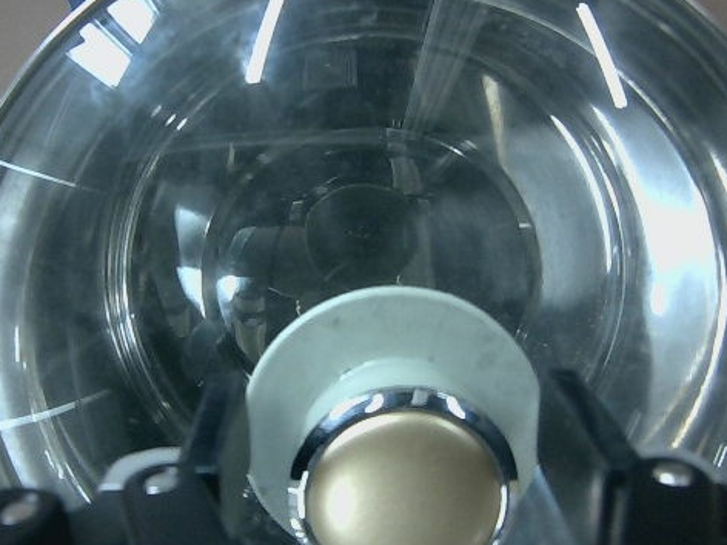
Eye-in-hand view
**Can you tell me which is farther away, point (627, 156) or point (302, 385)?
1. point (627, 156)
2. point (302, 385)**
1

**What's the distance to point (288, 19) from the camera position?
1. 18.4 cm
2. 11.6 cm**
1

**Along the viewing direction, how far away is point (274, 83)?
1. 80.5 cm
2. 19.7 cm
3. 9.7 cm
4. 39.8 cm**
2

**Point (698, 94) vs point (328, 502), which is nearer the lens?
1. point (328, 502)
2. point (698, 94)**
1

